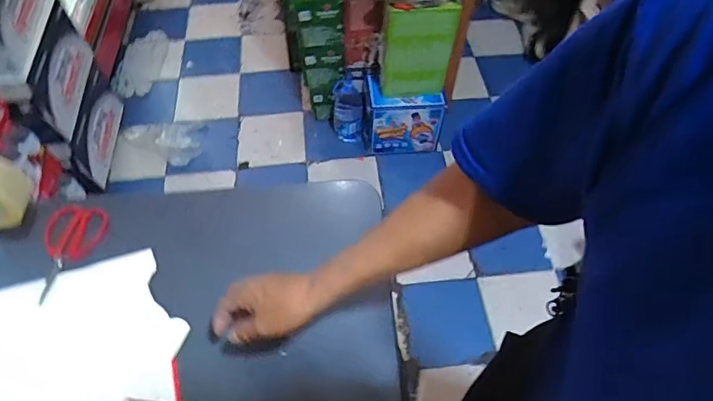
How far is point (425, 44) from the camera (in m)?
1.423
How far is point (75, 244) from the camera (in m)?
0.685
